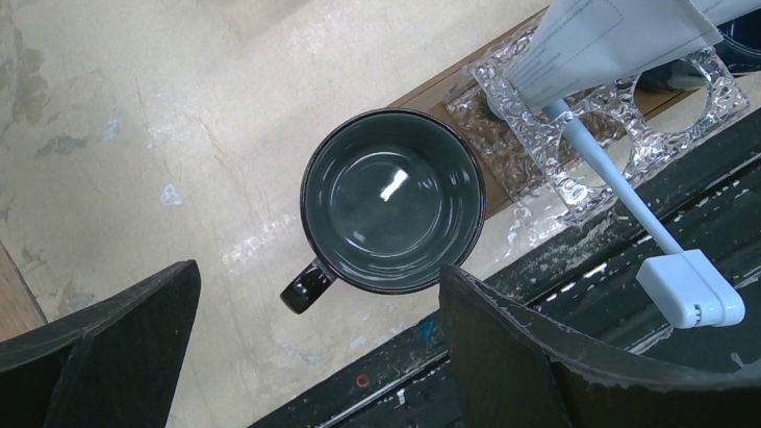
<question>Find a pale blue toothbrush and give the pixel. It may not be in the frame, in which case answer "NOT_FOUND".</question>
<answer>(622,191)</answer>
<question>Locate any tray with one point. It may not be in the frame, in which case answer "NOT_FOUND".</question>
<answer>(434,97)</answer>
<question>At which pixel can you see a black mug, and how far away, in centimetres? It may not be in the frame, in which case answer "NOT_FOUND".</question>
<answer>(392,201), 30 cm</answer>
